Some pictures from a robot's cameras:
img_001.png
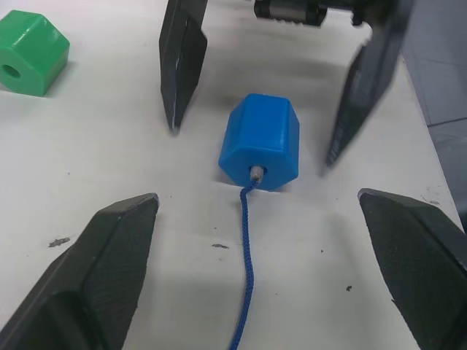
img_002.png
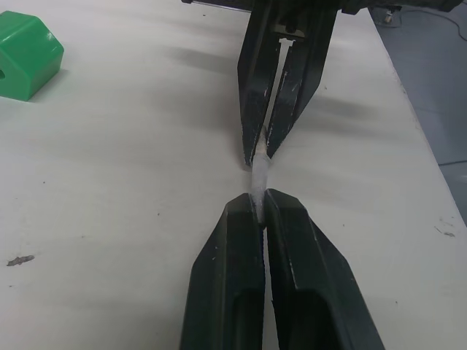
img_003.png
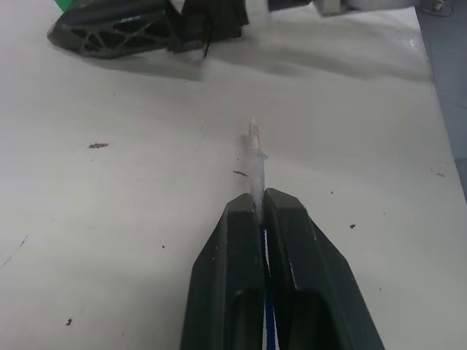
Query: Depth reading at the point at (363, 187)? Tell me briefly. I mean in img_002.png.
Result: Looks like 116 mm.
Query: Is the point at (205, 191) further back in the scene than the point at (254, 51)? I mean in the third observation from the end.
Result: nope
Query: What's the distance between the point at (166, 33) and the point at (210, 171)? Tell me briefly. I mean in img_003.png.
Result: Around 76 mm, point to point.
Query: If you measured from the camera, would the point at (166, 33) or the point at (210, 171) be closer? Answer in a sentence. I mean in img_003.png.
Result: The point at (210, 171) is closer to the camera.
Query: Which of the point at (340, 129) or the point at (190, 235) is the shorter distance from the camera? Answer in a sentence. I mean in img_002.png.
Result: The point at (190, 235) is the nearer one.
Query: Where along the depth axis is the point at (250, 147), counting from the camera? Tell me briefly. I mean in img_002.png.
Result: Roughly 112 mm.
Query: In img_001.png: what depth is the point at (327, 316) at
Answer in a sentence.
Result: The depth is 98 mm.
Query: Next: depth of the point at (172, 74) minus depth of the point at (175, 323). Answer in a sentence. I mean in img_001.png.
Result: The point at (172, 74) is 33 mm farther back.
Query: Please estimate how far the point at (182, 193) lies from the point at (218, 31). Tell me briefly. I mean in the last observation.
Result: 97 mm or so.
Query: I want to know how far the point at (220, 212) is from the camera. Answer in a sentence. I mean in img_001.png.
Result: I'd say 118 mm.
